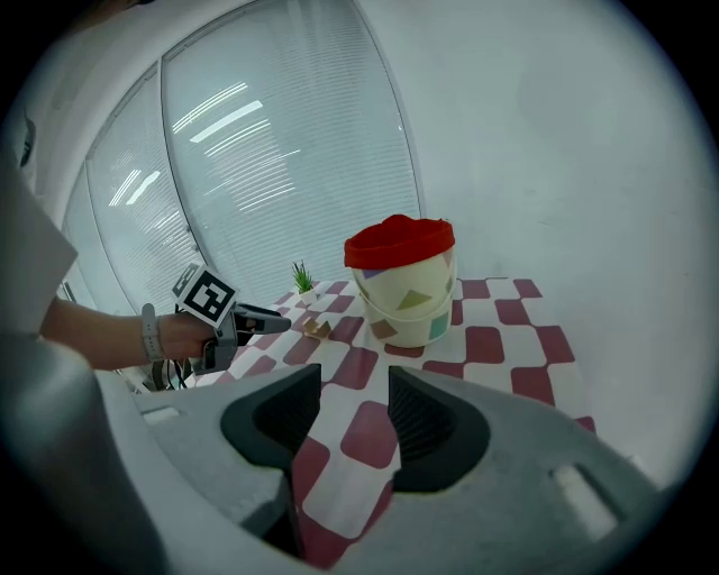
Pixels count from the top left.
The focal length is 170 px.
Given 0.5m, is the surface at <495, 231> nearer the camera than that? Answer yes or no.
no
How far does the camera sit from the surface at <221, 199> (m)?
0.616m
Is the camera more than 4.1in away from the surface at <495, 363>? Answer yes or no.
yes
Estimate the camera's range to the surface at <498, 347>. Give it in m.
0.231m
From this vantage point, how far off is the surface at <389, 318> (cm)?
27.2cm
